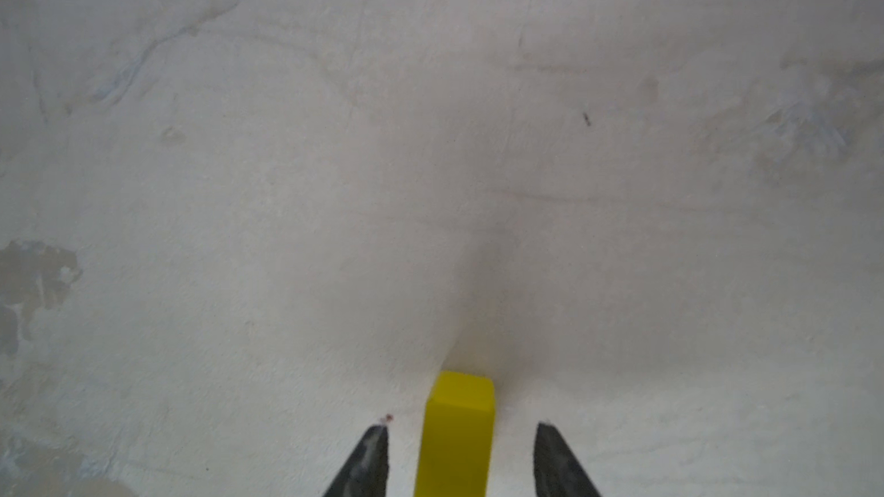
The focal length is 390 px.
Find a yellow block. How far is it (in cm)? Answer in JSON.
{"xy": [455, 454], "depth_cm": 10.3}
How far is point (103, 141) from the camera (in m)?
0.148
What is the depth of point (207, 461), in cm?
13.6
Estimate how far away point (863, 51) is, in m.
0.134
